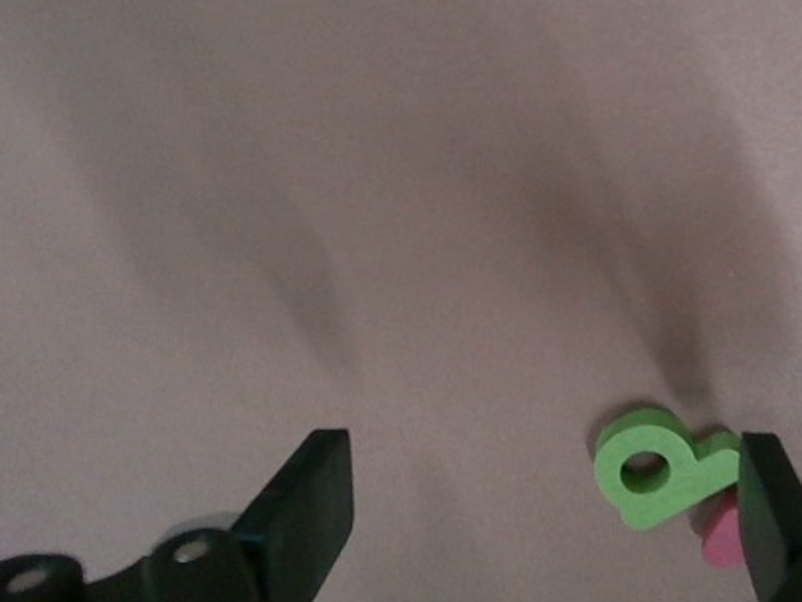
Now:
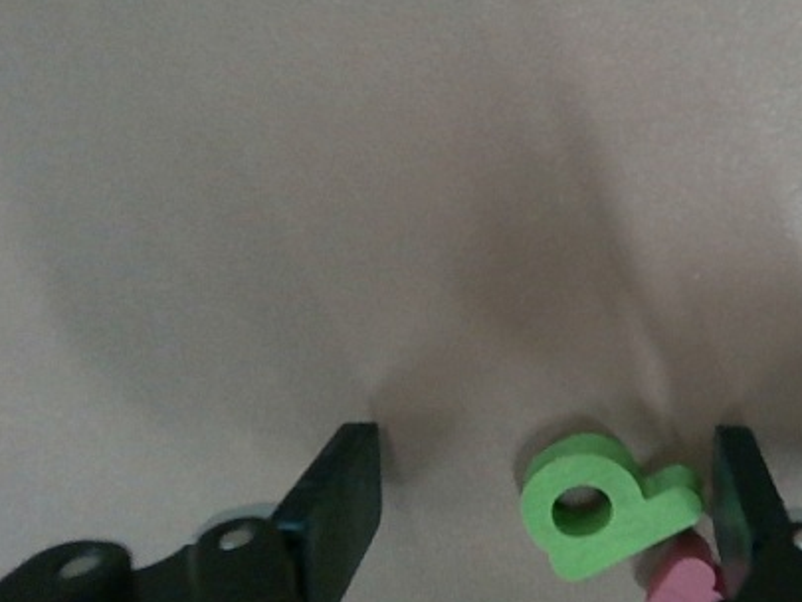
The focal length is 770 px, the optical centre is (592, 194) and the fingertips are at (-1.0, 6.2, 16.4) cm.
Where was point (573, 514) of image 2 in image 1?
[637, 475]
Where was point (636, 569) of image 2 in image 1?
[692, 519]
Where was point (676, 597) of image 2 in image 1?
[726, 540]
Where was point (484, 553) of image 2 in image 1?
[562, 508]
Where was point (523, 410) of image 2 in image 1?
[591, 388]
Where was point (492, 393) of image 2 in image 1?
[557, 372]
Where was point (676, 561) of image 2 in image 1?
[725, 511]
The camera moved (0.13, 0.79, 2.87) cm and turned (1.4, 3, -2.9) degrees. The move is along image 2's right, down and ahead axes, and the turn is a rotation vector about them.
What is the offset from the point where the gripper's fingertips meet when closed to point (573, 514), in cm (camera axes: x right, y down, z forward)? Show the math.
Match in image 1: (637, 475)
Lens distortion: small
Corrected for the turn = (637, 475) rotated by (-1.4, -3, 2.9) degrees = (582, 497)
Shift in y = 497 - 514 = -17 px
Pixels from centre = 497 - 194 = 303 px
Depth = (focal length * move down - pixels from centre * move ahead) / shift = (770 * 0.79 - 303 * 2.87) / (-17) = (608.3 - 869.61) / (-17) = -261.31 / (-17) = 15.4 cm
Right of the camera = (x - centre x) * depth / focal length = (573 - 592) * 15.4 / 770 = -0.4 cm
Down from the camera = (y - centre y) * depth / focal length = (514 - 194) * 15.4 / 770 = 6.4 cm
From the fingertips = (right, down, depth) - fingertips = (-0.4, 6.4, 15.4) - (-1.0, 6.2, 16.4) = (0.6, 0.2, -1.0) cm
If I closed now, would that point be between the fingertips? yes
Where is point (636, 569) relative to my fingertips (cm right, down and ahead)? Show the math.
Match in image 1: (692, 519)
Lens distortion: small
Corrected for the turn = (692, 519) rotated by (-1.4, -3, 2.9) degrees = (635, 543)
Shift in y = 543 - 569 = -26 px
Pixels from centre = 543 - 194 = 349 px
Depth = (focal length * move down - pixels from centre * move ahead) / shift = (770 * 0.79 - 349 * 2.87) / (-26) = (608.3 - 1001.63) / (-26) = -393.33 / (-26) = 15.1 cm
Right of the camera = (x - centre x) * depth / focal length = (636 - 592) * 15.1 / 770 = 0.9 cm
Down from the camera = (y - centre y) * depth / focal length = (569 - 194) * 15.1 / 770 = 7.4 cm
From the fingertips = (right, down, depth) - fingertips = (0.9, 7.4, 15.1) - (-1.0, 6.2, 16.4) = (1.9, 1.2, -1.3) cm
If I closed now, would that point be between the fingertips? maybe
